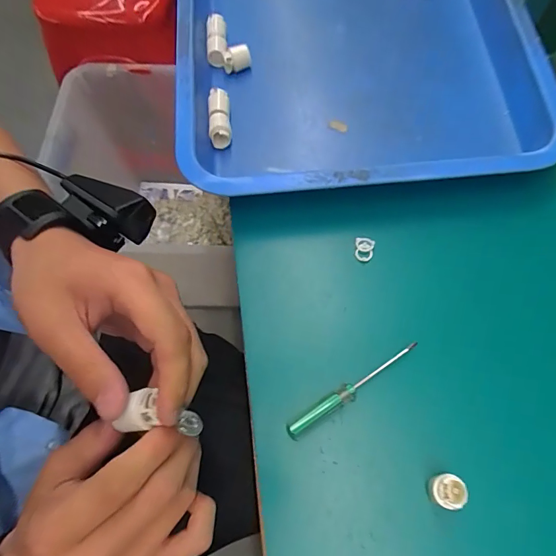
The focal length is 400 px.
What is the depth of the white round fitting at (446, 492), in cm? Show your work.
Edge pixels: (428, 492), (468, 492)
True size: about 2.6 cm
Size in the image = 468 - 428 = 40 px
Distance = focal length * true size / size in the image = 400 * 2.6 / 40 = 26.0 cm
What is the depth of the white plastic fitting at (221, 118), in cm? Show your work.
Edge pixels: (219, 88), (220, 150)
True size: about 5.9 cm
Size in the image = sqrt((220 - 219)^2 + (150 - 88)^2) = 62 px
Distance = focal length * true size / size in the image = 400 * 5.9 / 62 = 38.1 cm
